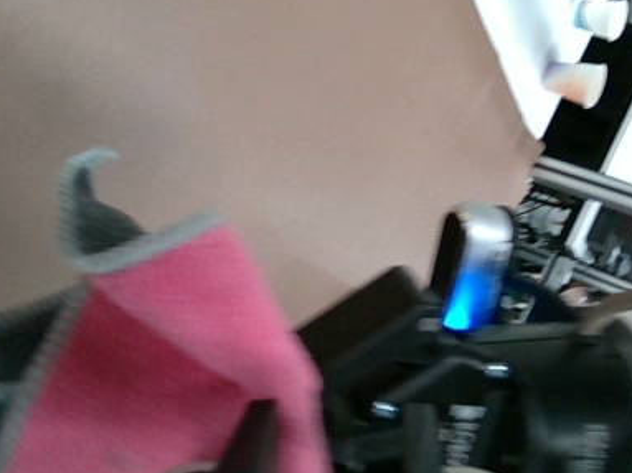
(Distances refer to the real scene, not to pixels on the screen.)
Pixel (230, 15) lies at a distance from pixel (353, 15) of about sixteen centimetres.
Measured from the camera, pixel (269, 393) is sixteen centimetres away.
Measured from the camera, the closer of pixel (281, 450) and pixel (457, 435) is pixel (281, 450).
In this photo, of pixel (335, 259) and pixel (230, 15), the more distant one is pixel (335, 259).
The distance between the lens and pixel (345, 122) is sixty-seven centimetres.
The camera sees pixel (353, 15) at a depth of sixty-two centimetres.
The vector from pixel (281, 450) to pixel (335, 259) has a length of fifty-nine centimetres.
